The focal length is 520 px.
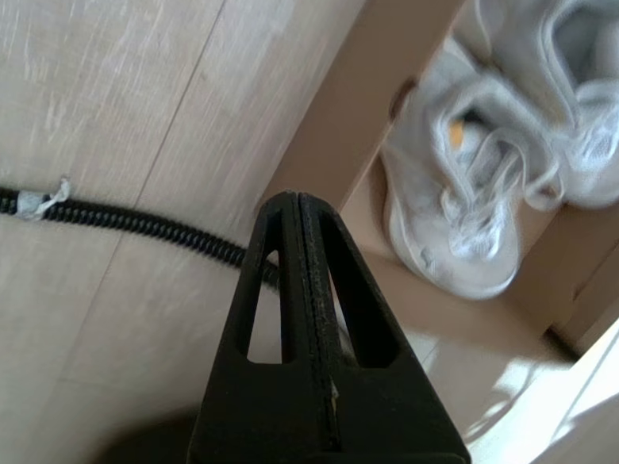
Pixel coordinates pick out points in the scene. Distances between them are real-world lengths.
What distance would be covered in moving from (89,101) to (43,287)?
0.591 feet

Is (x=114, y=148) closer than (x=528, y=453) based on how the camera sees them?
Yes

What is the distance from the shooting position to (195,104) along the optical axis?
0.430m

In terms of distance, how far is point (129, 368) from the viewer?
528 mm

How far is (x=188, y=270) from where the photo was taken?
501 mm

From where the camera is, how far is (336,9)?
1.427 feet

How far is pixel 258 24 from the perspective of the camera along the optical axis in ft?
1.374

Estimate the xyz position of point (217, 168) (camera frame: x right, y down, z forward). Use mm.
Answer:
(-86, -58, 464)

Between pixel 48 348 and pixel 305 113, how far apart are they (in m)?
0.338

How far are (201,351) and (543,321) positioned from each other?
36.8 centimetres

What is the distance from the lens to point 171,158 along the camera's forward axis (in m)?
0.443

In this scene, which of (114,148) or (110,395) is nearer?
(114,148)

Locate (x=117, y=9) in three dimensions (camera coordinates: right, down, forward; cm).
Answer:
(-14.6, -16.8, 37.3)

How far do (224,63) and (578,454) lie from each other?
901mm

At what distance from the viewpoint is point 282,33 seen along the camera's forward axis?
1.409 ft

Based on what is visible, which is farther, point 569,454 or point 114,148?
point 569,454

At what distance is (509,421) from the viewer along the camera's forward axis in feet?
2.653

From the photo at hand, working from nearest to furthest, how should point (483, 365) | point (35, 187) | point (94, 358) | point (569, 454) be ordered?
point (35, 187)
point (94, 358)
point (483, 365)
point (569, 454)

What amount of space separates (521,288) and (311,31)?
371 millimetres

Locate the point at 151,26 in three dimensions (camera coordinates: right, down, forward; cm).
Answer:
(-12.4, -16.0, 38.8)

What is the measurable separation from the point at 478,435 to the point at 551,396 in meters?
0.126

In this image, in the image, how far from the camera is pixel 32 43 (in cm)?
36.1

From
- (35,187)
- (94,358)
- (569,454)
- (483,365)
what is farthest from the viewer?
(569,454)
